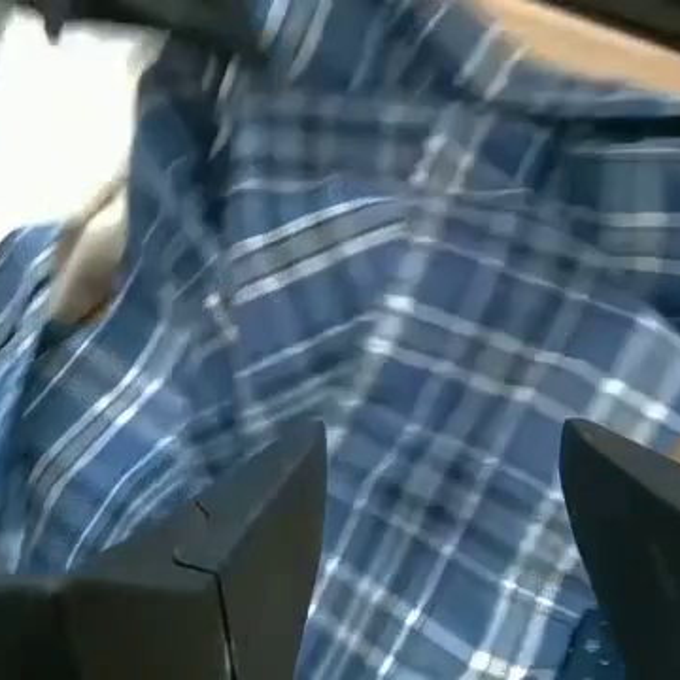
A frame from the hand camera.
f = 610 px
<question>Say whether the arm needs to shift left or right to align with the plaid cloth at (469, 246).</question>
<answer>For alignment with the plaid cloth at (469, 246), the direction of travel is right.</answer>
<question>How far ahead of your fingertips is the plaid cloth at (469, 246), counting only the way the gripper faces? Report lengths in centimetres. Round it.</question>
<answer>Along the gripper's pointing direction, the plaid cloth at (469, 246) lies ahead of the fingertips by 16 cm.</answer>
